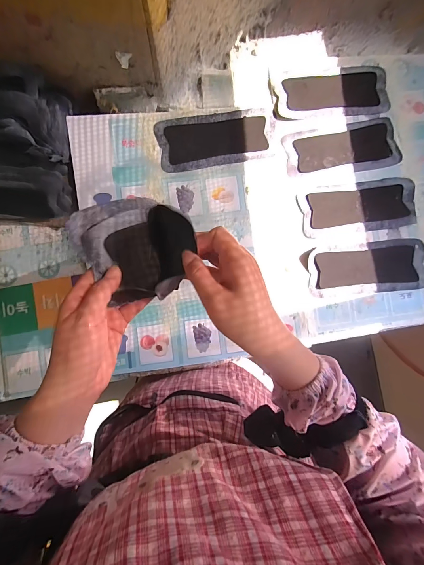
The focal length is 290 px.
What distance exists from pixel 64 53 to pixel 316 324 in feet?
2.02

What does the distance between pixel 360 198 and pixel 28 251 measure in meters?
0.63

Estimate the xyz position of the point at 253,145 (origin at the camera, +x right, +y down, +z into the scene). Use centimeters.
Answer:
(7.8, -26.0, 53.4)

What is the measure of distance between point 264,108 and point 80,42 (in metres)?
0.32

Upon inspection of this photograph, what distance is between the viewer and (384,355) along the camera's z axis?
1217 millimetres

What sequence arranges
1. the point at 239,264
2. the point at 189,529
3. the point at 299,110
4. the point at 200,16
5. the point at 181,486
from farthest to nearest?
the point at 299,110
the point at 200,16
the point at 239,264
the point at 181,486
the point at 189,529

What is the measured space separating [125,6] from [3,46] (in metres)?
0.23

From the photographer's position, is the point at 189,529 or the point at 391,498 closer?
the point at 189,529

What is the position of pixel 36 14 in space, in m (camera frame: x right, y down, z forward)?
(-0.239, -0.365, 0.371)

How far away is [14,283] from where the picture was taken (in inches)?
20.45

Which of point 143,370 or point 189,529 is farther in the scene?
point 143,370

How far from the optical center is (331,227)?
0.54 meters

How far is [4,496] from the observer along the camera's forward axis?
21.0cm

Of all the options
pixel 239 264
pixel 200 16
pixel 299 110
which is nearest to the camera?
pixel 239 264

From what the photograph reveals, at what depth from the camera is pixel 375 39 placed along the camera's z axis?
55.5 centimetres

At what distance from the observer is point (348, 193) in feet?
1.78

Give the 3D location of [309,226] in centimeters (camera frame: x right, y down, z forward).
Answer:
(18.1, -10.6, 53.3)

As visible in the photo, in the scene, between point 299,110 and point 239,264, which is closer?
point 239,264

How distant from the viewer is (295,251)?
53.2cm

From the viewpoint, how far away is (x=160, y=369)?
1.704ft

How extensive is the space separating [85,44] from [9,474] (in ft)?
1.76

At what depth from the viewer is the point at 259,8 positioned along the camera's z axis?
510 millimetres

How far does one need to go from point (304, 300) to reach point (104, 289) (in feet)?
1.27
